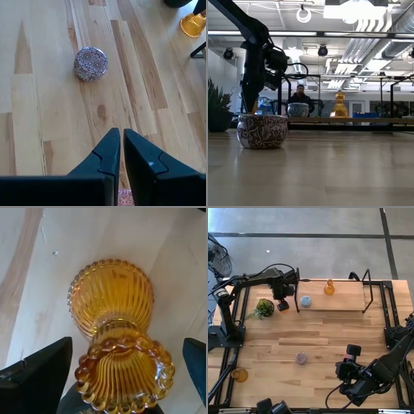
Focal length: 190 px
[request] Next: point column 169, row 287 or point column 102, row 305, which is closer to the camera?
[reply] Point column 102, row 305
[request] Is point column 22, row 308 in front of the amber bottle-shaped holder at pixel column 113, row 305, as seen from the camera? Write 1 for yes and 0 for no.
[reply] 0
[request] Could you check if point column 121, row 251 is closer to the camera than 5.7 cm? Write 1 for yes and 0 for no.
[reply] 0
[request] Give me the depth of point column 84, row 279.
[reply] 13.6 cm
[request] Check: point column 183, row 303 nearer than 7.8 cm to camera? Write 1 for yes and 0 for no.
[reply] 0
